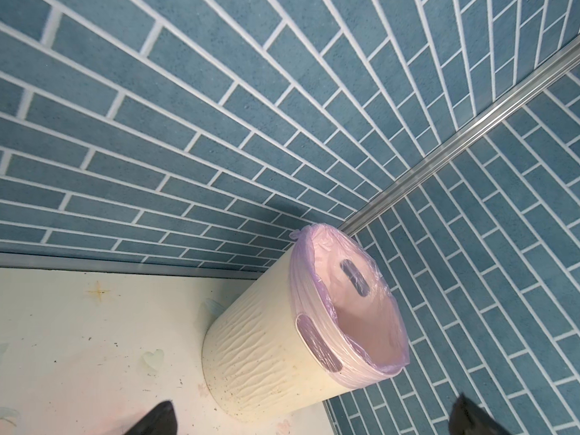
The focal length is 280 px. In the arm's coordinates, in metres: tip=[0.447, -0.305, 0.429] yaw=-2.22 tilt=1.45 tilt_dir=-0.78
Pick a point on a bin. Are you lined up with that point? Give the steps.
Bin: pixel (310, 337)
Where the gripper would land if lowered vertically: below the image
Error right in the image ≈ 0.165 m
Error up in the image ≈ 0.197 m
Image right, in the arm's axes = (cos(yaw), sin(yaw)) = (cos(-2.22), sin(-2.22)) = (-0.605, -0.797)
Image up, in the arm's axes = (-sin(yaw), cos(yaw)) = (0.797, -0.605)
Move = error right * image right + error up * image up = 0.165 * (-0.605, -0.797) + 0.197 * (0.797, -0.605) = (0.057, -0.251) m
New position = tip + move = (0.447, -0.305) + (0.057, -0.251) = (0.504, -0.556) m
Distance to move = sqrt(0.057^2 + (-0.251)^2) = 0.257 m
Lined up (within 0.02 m)? 0.257 >= 0.02, so no
